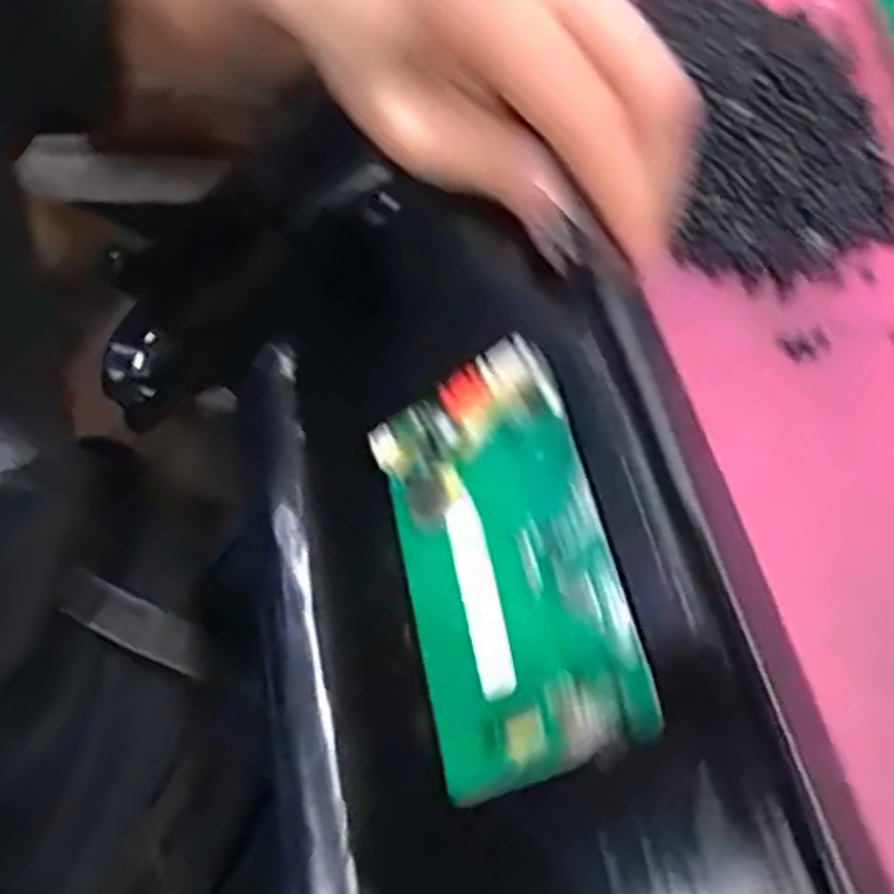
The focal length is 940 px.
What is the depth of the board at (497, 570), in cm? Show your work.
Opposite edges: (444, 380), (571, 771)
Actual size ≈ 10.9 cm
Size in pixels = √((571 - 444)² + (771 - 380)²) = 411 px
Distance from the camera = focal length · actual size / size in pixels = 940 · 10.9 / 411 = 24.9 cm
